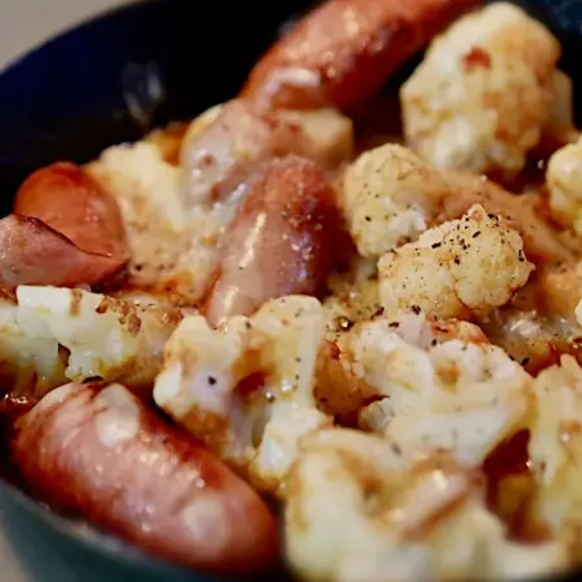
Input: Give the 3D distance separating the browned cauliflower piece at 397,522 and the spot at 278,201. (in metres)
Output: Approx. 0.110 m.
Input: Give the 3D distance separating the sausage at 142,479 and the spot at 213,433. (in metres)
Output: Approx. 0.021 m.
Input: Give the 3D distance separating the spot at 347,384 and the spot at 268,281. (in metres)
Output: Approx. 0.044 m.
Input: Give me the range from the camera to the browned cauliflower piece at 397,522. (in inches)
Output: Approx. 12.9 in.
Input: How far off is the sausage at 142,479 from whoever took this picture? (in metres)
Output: Approx. 0.342 m.
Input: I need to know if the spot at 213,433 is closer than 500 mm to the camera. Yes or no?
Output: Yes.
